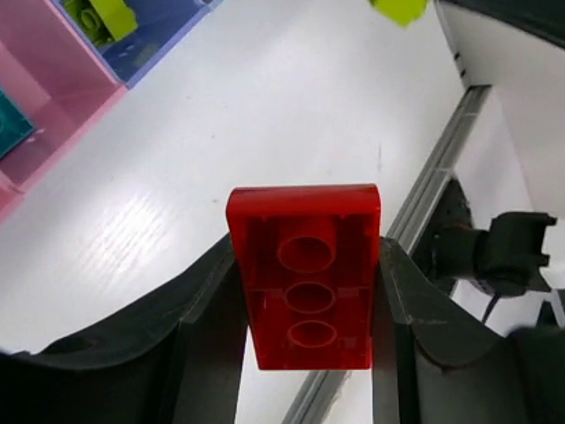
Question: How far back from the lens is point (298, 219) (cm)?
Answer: 11.4

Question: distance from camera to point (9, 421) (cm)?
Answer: 4.3

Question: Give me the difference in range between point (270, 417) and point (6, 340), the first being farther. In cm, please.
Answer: 15.9

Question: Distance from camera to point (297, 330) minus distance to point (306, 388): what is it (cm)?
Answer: -37.7

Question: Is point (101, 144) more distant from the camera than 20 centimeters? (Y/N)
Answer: Y

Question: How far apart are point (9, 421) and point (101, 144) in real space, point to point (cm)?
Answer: 33.0

